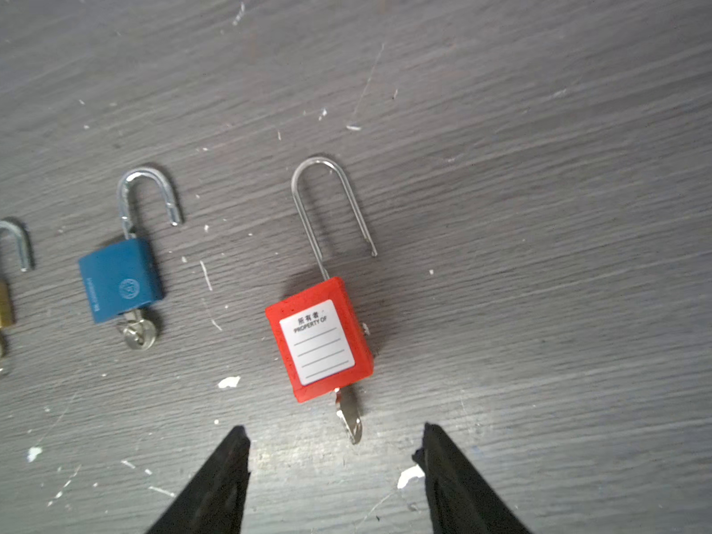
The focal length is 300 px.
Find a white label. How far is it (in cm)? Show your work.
Pixel: (316, 340)
Endpoints: (290, 352), (344, 332)
Size in the image = sqrt((344 - 290)^2 + (352 - 332)^2) = 58 px
Physical size ≈ 2.7 cm
Depth = focal length * physical size / size in the image = 300 * 2.7 / 58 = 14.0 cm
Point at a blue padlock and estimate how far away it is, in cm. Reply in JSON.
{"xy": [117, 271], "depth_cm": 16.1}
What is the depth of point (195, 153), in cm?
16.9
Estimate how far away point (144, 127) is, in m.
0.174
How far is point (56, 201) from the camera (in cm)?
18.2
